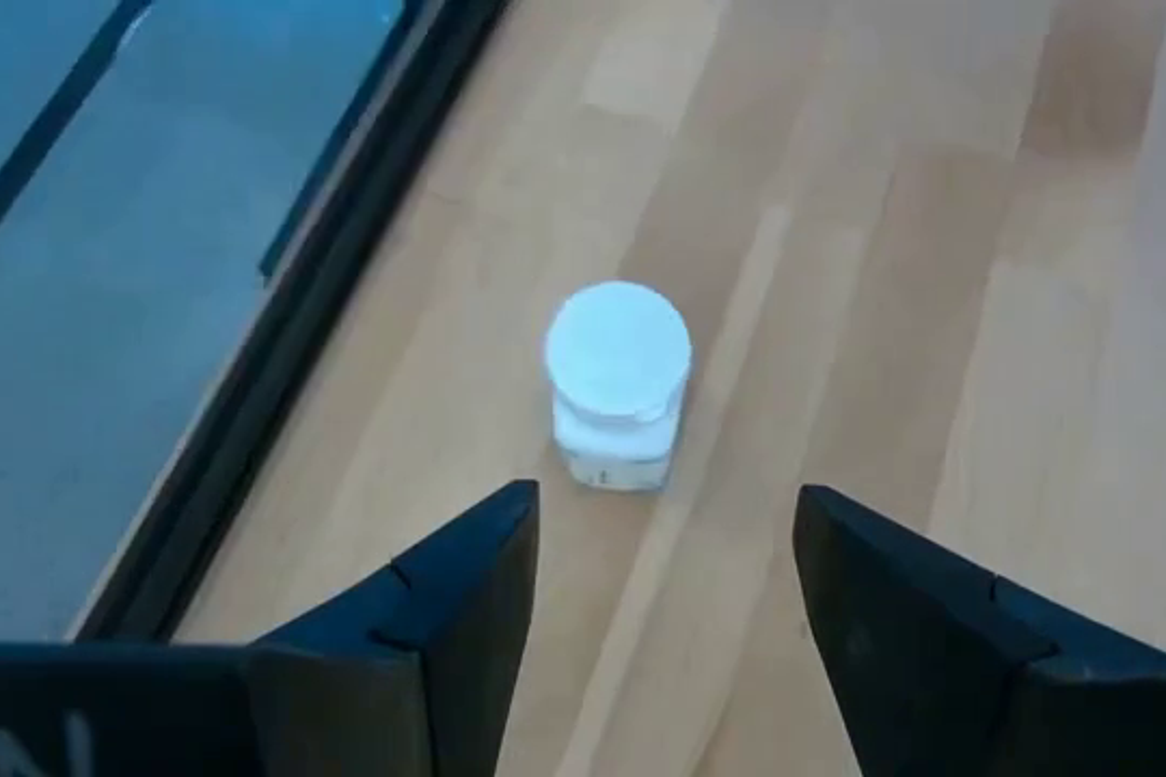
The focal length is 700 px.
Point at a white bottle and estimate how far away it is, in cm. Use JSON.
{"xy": [616, 352], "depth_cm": 19.0}
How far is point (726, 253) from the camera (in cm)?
29.1
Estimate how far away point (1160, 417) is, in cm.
26.1
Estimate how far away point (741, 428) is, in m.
0.268
